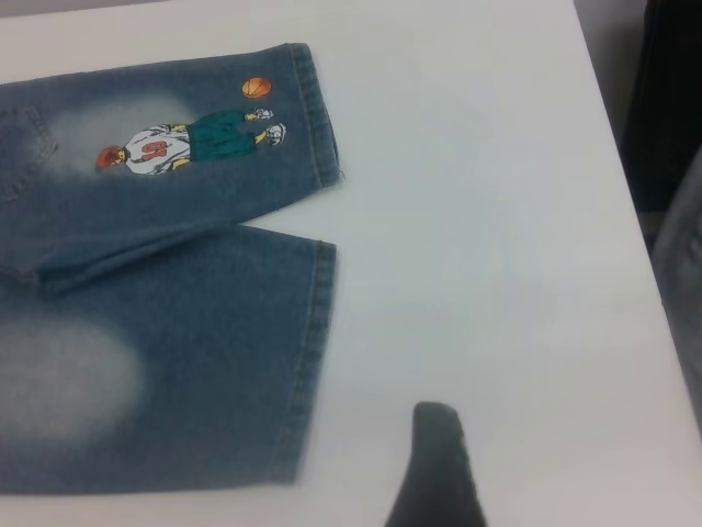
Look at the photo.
[INFO] the spot at pixel column 323, row 293 observed depth: 48.2 centimeters
[INFO] measured depth of the spot at pixel column 609, row 338: 43.8 centimeters
[INFO] nearer of the spot at pixel column 519, row 367 and the spot at pixel column 223, row 220: the spot at pixel column 519, row 367
[INFO] camera-to-spot at pixel column 138, row 394 distance: 45.7 centimeters
[INFO] the spot at pixel column 267, row 441 camera distance: 42.7 centimeters
[INFO] the spot at pixel column 509, row 336 range from camera: 44.7 centimeters
[INFO] Distance (the spot at pixel column 609, row 338, the spot at pixel column 323, row 293): 19.5 centimeters
